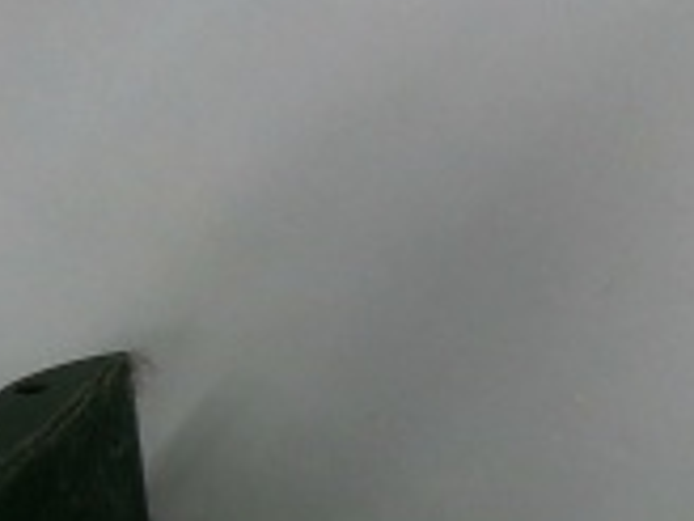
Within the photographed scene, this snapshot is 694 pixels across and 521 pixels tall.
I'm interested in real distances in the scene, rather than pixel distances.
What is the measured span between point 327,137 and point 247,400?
0.034m

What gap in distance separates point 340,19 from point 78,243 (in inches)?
1.70

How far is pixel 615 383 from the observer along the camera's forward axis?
0.329ft

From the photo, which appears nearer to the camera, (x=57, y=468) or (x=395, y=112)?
(x=57, y=468)

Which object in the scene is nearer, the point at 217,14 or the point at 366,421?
the point at 366,421

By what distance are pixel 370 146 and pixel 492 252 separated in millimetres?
20

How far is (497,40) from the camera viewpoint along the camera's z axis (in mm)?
118

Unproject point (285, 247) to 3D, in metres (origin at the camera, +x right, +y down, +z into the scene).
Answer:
(-0.007, -0.001, 0.111)

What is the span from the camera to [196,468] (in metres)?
0.102

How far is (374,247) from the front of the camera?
11.0 centimetres

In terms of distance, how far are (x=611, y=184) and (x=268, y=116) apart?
4.3 centimetres

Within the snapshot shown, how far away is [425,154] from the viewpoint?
11.4cm

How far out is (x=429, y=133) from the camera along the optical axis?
0.114m

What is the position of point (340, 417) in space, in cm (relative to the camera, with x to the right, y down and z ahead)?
(-0.1, 1.8, 10.2)

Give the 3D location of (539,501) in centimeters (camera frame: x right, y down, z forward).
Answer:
(2.1, 2.6, 9.6)

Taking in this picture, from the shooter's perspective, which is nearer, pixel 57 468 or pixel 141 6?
pixel 57 468

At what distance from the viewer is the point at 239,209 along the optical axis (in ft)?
0.372

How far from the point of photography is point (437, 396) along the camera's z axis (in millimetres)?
102

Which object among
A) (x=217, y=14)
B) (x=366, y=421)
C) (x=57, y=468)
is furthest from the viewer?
(x=217, y=14)

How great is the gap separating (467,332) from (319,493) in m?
0.025

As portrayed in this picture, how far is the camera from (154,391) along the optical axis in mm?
106

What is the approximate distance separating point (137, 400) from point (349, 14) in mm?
55

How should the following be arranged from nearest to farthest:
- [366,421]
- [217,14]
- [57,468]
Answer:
[57,468]
[366,421]
[217,14]
